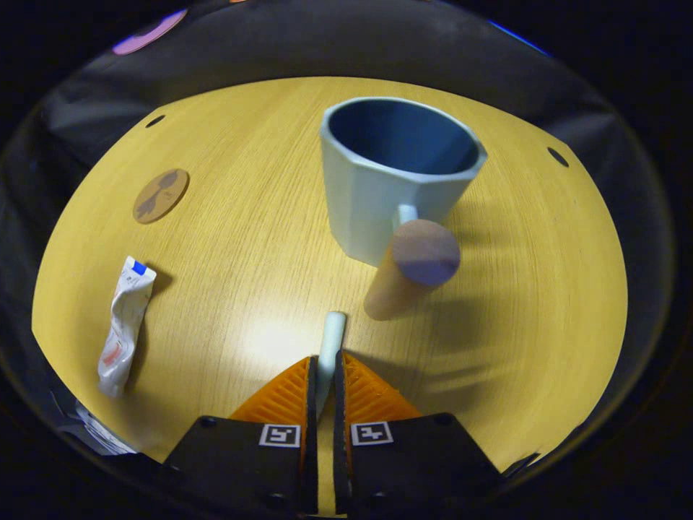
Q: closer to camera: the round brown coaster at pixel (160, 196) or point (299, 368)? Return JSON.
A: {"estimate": "point (299, 368)"}
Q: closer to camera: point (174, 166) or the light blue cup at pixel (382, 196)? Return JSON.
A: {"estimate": "light blue cup at pixel (382, 196)"}
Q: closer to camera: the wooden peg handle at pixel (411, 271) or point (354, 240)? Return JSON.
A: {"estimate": "wooden peg handle at pixel (411, 271)"}
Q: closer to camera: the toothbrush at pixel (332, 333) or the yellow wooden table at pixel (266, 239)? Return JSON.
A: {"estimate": "toothbrush"}
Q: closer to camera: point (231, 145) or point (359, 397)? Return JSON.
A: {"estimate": "point (359, 397)"}
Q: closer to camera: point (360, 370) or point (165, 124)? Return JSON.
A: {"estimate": "point (360, 370)"}
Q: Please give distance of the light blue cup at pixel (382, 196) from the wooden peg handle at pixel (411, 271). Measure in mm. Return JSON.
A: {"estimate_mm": 44}
